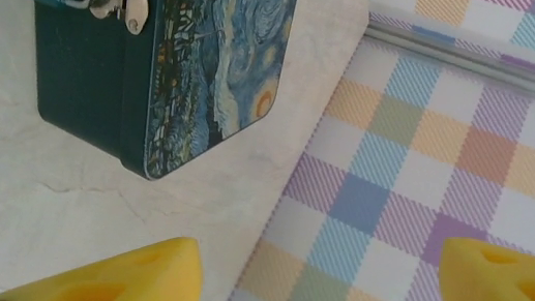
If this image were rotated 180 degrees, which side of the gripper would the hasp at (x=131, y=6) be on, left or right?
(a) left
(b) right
(b)

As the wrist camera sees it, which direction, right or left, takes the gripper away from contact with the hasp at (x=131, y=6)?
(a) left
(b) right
(b)

